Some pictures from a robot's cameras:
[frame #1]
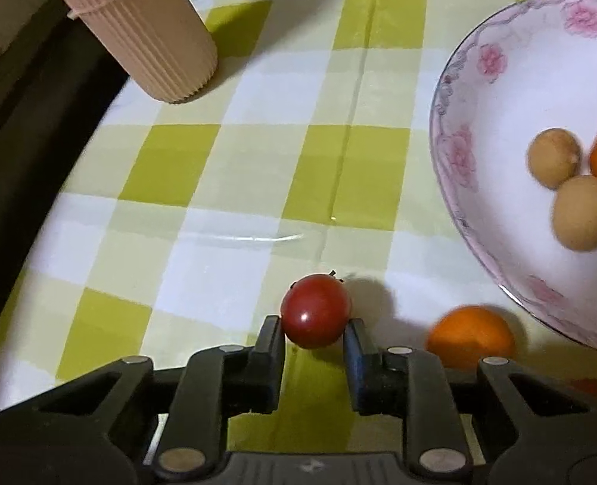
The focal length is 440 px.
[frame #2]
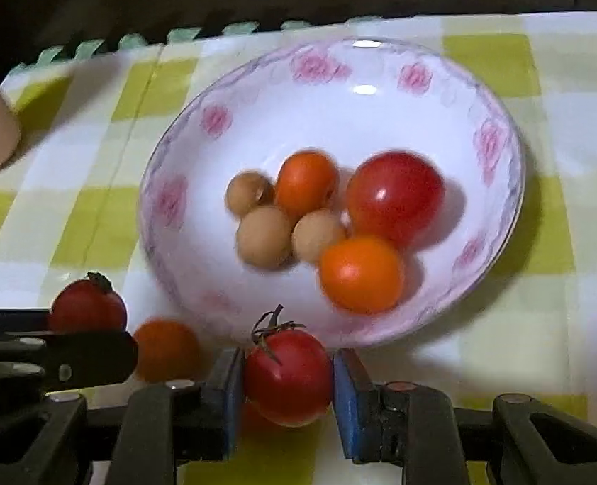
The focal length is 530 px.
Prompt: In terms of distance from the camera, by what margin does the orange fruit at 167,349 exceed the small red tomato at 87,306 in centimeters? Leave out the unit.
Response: 4.8

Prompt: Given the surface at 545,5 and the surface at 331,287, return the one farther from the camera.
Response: surface at 545,5

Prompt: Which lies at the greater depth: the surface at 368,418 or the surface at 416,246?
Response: surface at 416,246

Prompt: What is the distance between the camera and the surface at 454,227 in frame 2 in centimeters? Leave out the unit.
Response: 23.3

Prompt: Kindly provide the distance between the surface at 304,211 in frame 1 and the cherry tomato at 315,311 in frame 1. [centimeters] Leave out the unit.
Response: 8.3

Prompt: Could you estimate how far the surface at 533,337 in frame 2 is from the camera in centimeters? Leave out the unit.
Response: 20.8

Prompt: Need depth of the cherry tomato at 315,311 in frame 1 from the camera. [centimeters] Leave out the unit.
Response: 13.7

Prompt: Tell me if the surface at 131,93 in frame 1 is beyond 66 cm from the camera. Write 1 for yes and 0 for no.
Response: 0

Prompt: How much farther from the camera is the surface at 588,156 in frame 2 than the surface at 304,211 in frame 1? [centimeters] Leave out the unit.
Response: 3.4

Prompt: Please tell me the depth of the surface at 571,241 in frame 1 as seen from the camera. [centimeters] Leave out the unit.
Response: 14.7

